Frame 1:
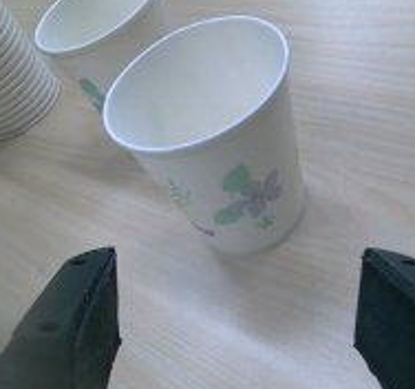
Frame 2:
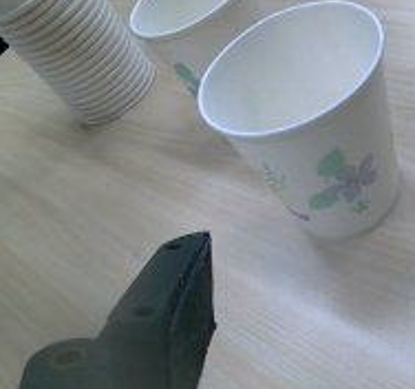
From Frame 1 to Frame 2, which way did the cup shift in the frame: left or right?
right
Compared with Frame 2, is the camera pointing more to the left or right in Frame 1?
right
